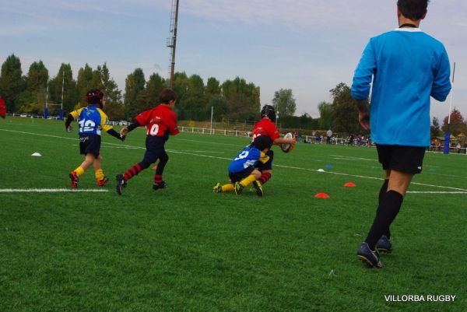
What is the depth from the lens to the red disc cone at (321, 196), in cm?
810.2
